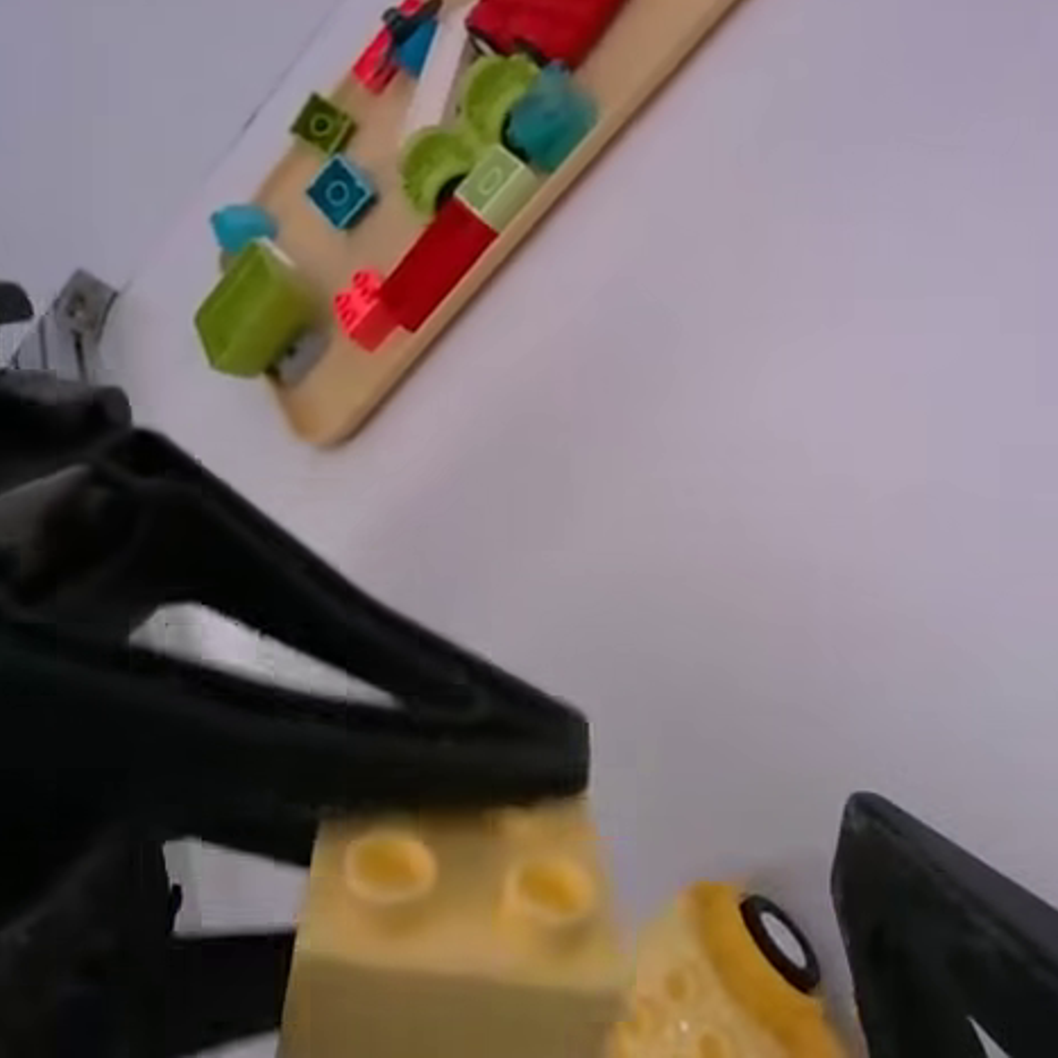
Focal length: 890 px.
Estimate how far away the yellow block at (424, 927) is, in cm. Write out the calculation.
True size ≈ 2.9 cm
Endpoints: (297, 927), (615, 927)
Apparent size = 615 - 297 = 318 px
Depth = focal length × true size / apparent size = 890 × 2.9 / 318 = 8.1 cm
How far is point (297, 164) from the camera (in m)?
0.61
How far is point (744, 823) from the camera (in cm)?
26.7
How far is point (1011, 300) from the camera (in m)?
0.27
